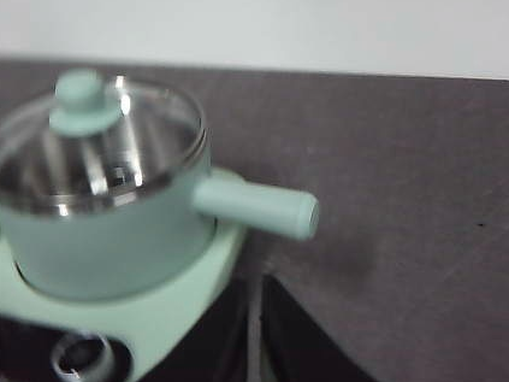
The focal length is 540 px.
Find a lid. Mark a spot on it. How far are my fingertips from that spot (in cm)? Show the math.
Where the fingertips would meet: pixel (255, 294), depth ≈ 12.3 cm
Lid: pixel (90, 147), depth ≈ 36.6 cm
Ahead = object depth − fingertip depth = 36.6 − 12.3 = 24.3 cm
Right of the fingertips ≈ -10.9 cm
Down from the fingertips ≈ -4.1 cm
Distance = √(ahead² + right² + down²) = √(24.3² + (-10.9)² + (-4.1)²) = 26.9 cm
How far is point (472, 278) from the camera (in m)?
0.437
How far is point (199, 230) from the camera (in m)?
0.384
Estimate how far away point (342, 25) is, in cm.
72.6
